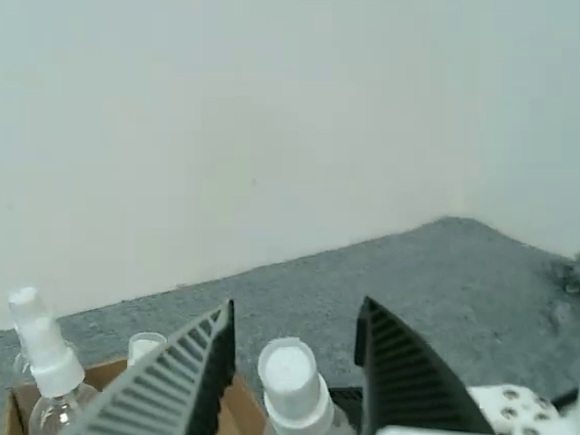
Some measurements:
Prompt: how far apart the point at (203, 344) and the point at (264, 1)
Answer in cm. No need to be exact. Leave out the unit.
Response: 47

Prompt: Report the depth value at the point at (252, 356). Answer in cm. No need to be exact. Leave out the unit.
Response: 37

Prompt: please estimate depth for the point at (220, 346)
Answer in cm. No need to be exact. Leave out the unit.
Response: 11

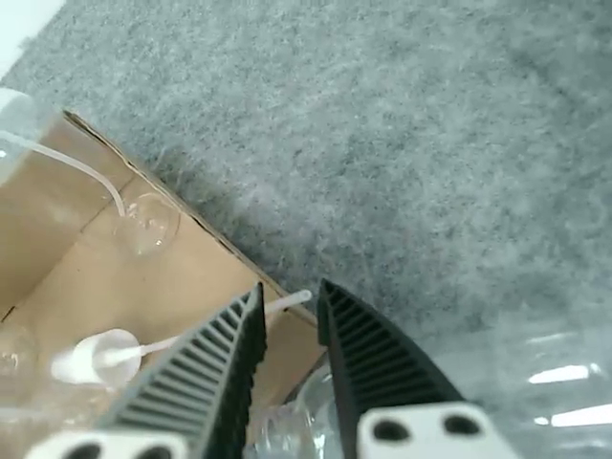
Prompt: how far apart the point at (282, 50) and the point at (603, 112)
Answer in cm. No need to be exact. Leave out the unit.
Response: 14

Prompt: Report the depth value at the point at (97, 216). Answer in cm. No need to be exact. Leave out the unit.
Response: 22

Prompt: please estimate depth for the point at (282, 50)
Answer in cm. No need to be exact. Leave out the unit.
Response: 21

